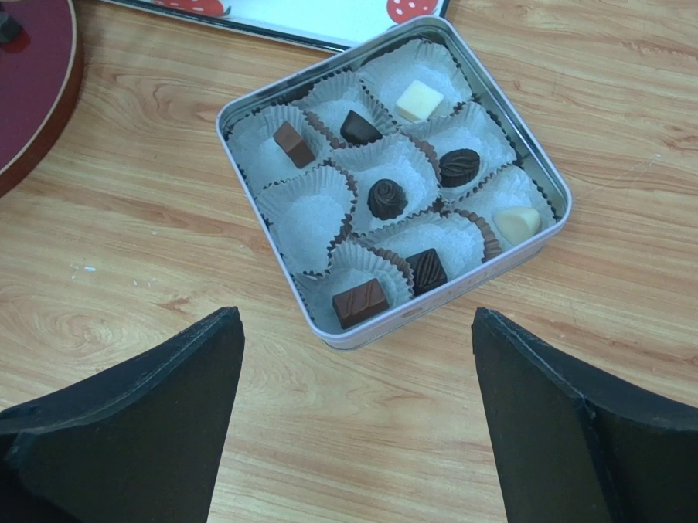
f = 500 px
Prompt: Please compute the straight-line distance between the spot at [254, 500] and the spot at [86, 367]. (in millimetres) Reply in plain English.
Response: As the crow flies, the spot at [254, 500] to the spot at [86, 367] is 152 mm.

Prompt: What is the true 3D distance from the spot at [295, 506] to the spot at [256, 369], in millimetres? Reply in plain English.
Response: Measured point to point, the spot at [295, 506] and the spot at [256, 369] are 92 mm apart.

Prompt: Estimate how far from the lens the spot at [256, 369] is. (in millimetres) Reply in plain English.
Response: Measured from the camera, the spot at [256, 369] is 345 mm away.

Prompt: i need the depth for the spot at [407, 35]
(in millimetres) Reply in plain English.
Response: The spot at [407, 35] is at a depth of 366 mm.

